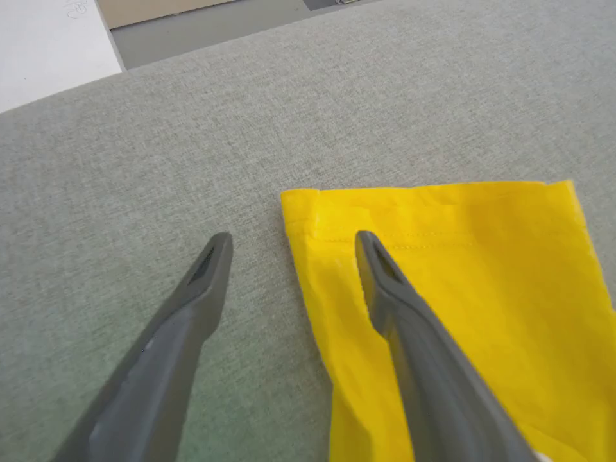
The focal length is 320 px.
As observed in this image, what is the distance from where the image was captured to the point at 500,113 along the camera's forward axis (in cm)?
14.8

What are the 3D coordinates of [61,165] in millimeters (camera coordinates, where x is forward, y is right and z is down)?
(106, -91, -24)

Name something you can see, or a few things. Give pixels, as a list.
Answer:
- sleeve (482,269)

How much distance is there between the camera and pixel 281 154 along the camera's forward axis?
122mm

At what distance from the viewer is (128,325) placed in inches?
3.67

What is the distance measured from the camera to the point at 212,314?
82 mm

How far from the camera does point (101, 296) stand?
0.094 m

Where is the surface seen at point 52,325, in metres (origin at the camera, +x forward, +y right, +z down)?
(0.089, -0.079, 0.029)

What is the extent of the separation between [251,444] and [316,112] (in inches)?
4.78

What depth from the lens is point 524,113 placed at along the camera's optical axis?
5.95 inches

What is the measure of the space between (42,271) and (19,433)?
0.047 metres

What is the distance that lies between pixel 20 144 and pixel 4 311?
63 millimetres

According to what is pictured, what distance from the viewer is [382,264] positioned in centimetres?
9.2

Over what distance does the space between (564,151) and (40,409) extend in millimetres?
224

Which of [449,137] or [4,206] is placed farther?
[449,137]

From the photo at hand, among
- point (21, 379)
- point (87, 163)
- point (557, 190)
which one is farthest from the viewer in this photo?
point (557, 190)

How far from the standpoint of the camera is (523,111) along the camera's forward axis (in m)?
0.152

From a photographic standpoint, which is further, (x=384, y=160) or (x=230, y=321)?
(x=384, y=160)
